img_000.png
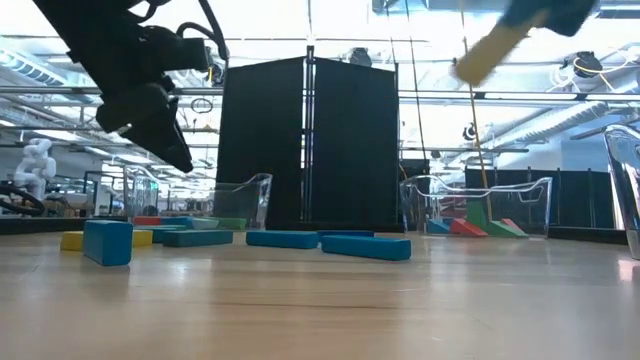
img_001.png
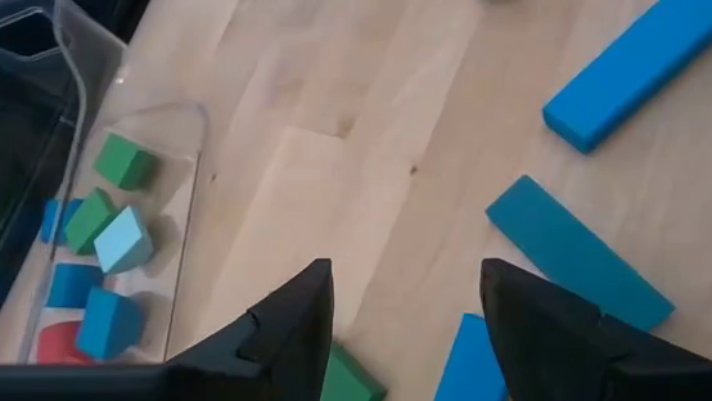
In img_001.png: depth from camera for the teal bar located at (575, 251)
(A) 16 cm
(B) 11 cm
A

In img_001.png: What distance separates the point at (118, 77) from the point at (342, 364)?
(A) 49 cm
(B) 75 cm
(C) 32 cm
C

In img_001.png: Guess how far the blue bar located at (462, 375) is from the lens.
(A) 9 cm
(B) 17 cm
B

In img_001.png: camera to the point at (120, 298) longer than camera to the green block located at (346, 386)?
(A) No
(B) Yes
B

